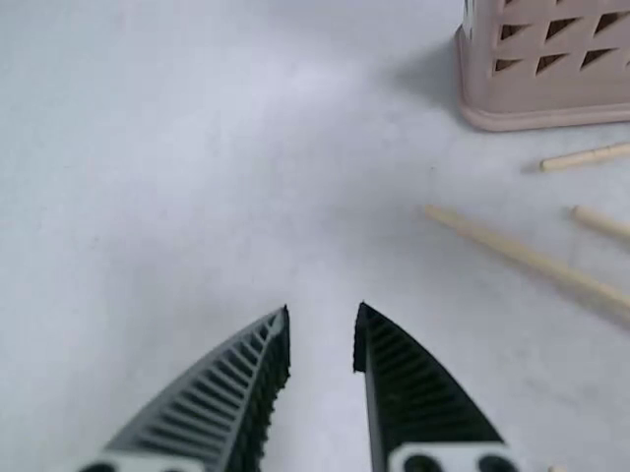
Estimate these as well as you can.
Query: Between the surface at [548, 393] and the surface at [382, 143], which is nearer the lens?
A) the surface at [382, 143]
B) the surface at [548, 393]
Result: B) the surface at [548, 393]
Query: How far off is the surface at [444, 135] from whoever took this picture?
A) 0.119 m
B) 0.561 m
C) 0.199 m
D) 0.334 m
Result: C) 0.199 m
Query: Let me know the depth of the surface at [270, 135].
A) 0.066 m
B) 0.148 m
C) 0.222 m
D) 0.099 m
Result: C) 0.222 m
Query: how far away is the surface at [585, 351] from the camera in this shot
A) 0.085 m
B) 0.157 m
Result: B) 0.157 m
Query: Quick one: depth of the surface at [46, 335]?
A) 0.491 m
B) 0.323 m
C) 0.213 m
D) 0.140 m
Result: C) 0.213 m
